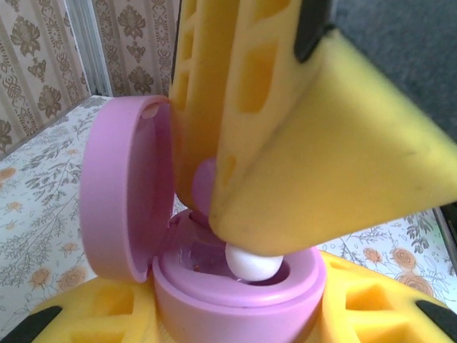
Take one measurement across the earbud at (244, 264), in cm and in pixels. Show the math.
Physical span ~ 1.0 cm
Edges: (226, 260), (277, 271)
Span in the image = sqrt((277 - 226)**2 + (271 - 260)**2) = 52 px
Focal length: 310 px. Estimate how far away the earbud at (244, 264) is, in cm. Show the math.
Distance from the camera = focal length * physical span / span in the image = 310 * 1.0 / 52 = 6.0 cm
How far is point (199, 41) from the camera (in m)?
0.069
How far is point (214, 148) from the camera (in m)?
0.073
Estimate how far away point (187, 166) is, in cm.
7.2
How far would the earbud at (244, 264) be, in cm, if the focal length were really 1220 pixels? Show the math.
Distance from the camera = focal length * physical span / span in the image = 1220 * 1.0 / 52 = 23.5 cm
